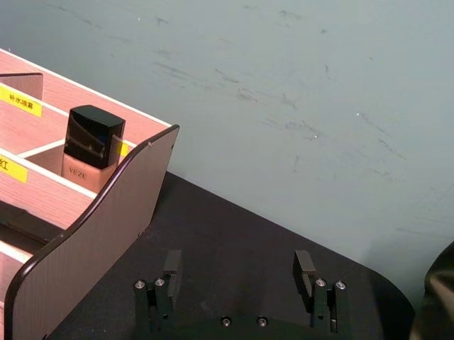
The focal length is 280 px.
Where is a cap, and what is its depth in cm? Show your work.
Position in the image: (95, 130)
Edges: (89, 164), (98, 109)
Size in pixels = √((98 - 89)² + (164 - 109)²) = 56 px
Real size ≈ 4.7 cm
Depth = focal length × real size / size in pixels = 280 × 4.7 / 56 = 23.5 cm
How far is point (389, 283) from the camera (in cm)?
42.6
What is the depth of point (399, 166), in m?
0.40
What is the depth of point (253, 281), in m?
0.33
